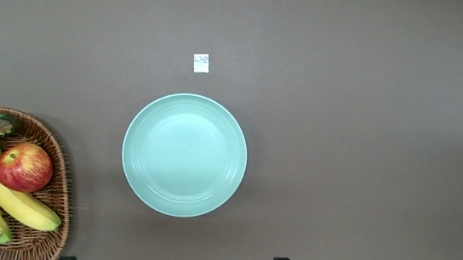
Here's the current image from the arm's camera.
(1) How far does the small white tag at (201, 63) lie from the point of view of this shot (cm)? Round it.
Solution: 54 cm
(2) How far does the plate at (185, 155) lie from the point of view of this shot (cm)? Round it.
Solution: 54 cm
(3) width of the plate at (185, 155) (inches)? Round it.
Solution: 8 in
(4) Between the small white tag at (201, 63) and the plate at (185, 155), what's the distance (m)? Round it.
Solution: 0.15 m
